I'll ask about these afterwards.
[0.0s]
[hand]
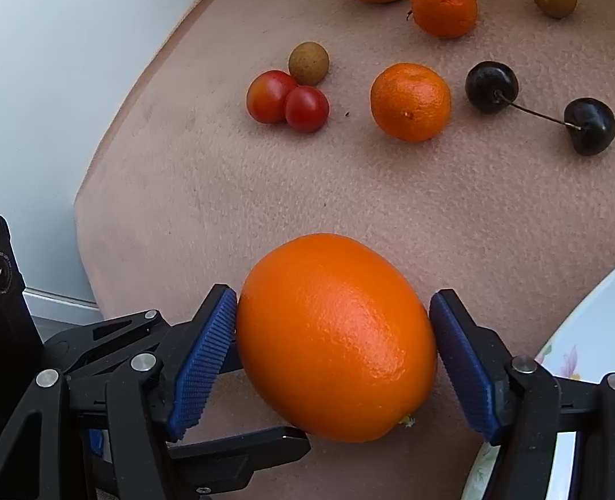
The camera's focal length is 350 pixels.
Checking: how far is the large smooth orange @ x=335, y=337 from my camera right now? 9.3 centimeters
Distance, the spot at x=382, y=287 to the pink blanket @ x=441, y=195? 6.5 centimeters
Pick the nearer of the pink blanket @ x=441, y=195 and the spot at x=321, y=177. the pink blanket @ x=441, y=195
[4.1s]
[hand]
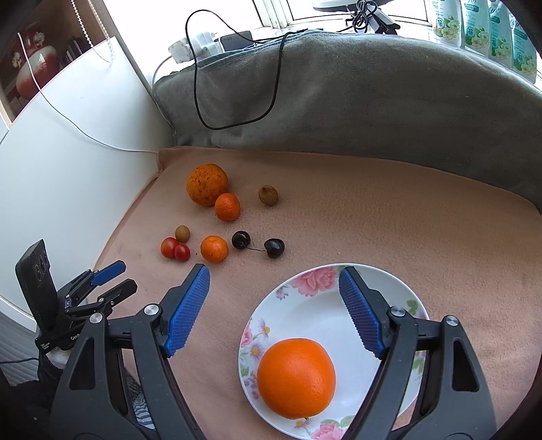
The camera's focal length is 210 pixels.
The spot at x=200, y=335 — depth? 21.3 centimeters
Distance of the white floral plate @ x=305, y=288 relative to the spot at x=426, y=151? 23.7 centimeters
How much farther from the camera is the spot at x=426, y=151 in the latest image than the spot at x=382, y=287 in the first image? 11.4 centimeters
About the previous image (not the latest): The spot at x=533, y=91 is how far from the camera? 12.5 centimeters
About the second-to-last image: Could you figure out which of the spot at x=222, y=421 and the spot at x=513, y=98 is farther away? the spot at x=222, y=421
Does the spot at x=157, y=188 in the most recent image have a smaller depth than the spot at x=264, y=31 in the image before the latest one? no
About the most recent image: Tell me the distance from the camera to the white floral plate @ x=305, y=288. 19.7 centimeters
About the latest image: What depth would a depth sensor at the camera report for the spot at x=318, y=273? 19.7 centimeters
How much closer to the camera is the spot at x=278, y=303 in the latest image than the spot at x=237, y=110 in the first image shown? 3.4 centimeters
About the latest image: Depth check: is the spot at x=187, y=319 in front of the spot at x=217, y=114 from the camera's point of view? yes
